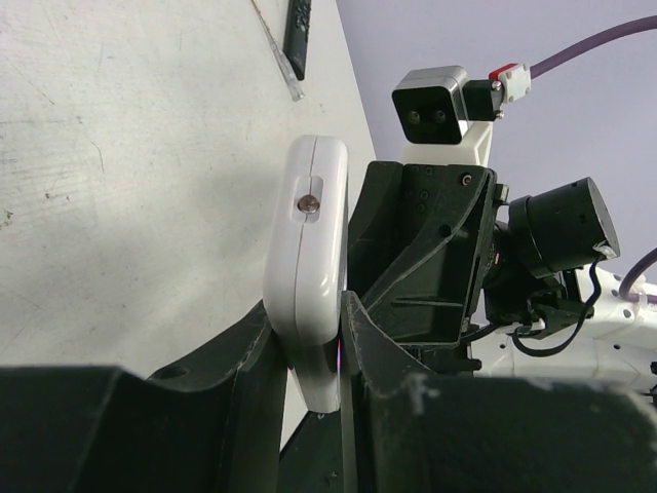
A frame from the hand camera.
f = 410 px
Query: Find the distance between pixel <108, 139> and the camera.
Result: 268 millimeters.
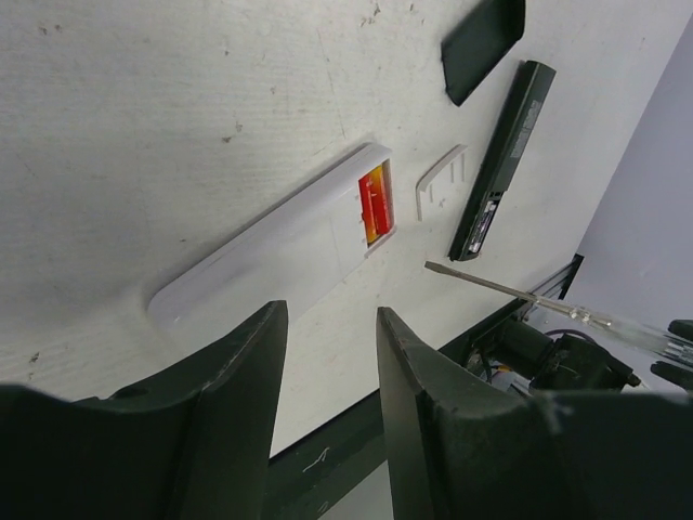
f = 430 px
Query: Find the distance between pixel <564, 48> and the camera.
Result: 324 millimeters.
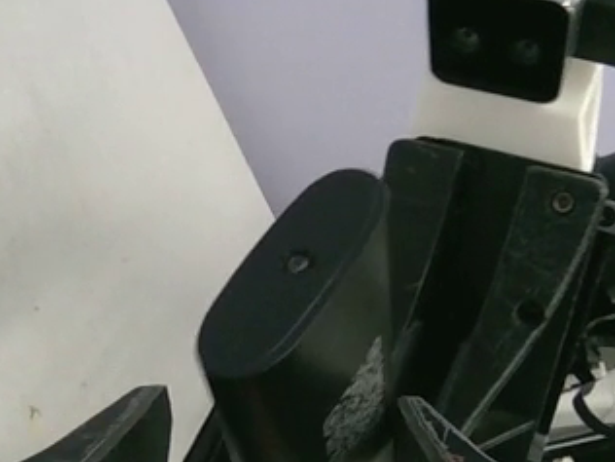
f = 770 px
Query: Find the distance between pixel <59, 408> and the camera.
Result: 419 millimeters.
